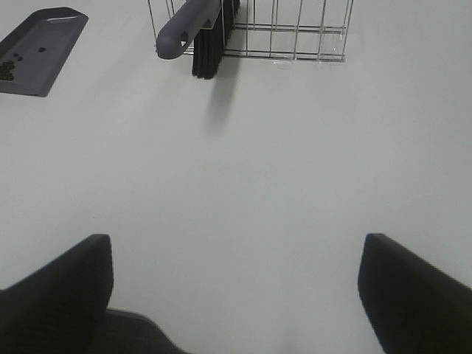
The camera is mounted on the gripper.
in gripper frame, up/down to the brush at (189, 26)? Tell me briefly.
Answer: A correction of 0.068 metres up.
teleop check: sideways distance from claw to the brush at (189, 26)? Tell me briefly.
Answer: 0.044 metres left, roughly.
How far is the brush at (189, 26) in front of your fingers, counting only the direction they point? Tell me briefly.
Answer: 0.332 metres.
